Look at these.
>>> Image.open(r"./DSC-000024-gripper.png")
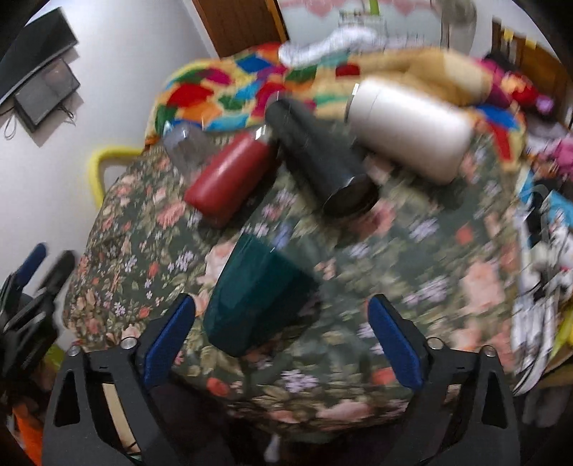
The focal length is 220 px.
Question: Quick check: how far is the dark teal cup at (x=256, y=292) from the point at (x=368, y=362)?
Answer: 11 centimeters

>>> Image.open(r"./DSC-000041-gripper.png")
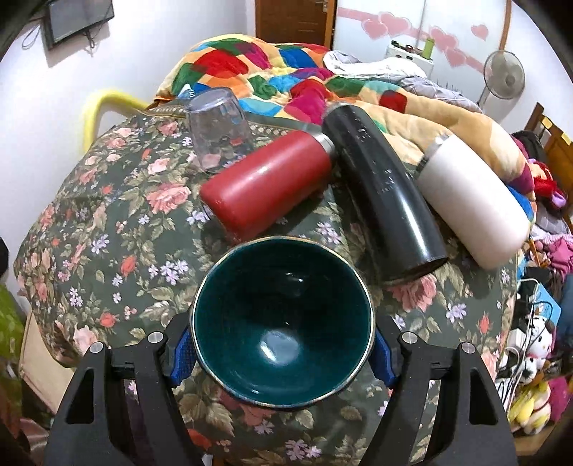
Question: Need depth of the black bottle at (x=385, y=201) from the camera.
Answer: 15 centimeters

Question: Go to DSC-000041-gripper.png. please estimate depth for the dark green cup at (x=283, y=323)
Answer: 12 centimeters

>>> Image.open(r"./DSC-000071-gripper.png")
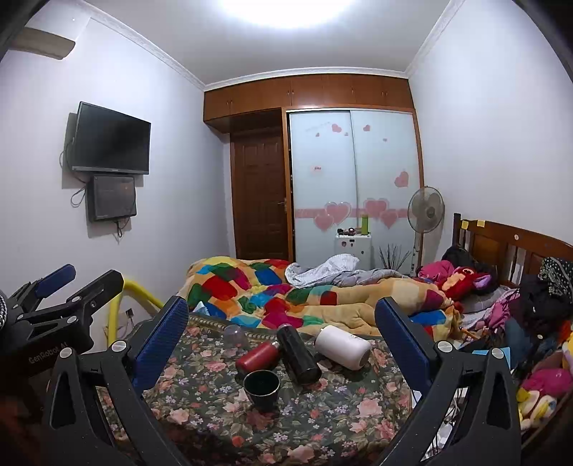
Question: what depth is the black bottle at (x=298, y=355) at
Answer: 48 centimeters

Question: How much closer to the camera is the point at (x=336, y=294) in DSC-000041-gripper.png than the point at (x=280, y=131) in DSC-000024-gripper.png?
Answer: 14 centimeters

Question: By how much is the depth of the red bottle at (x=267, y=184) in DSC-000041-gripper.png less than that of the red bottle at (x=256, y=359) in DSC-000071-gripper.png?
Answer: 32 centimeters

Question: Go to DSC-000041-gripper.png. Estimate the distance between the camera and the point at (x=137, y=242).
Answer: 20 centimeters

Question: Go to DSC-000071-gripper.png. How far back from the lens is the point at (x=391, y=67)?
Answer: 177 centimeters

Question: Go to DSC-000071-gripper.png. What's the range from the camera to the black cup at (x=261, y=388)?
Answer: 39 centimeters

